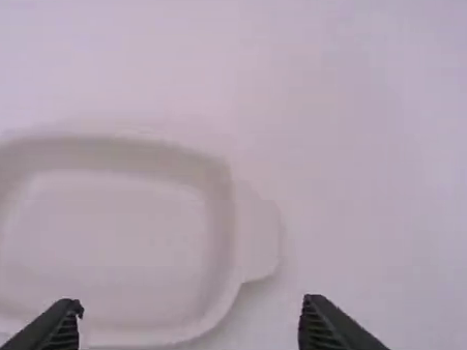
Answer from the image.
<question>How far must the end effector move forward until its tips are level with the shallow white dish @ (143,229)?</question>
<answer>about 178 millimeters</answer>
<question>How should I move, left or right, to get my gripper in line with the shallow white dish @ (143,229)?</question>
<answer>left</answer>
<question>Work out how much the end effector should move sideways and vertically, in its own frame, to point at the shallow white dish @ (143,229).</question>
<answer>left by 35 millimeters / down by 94 millimeters</answer>
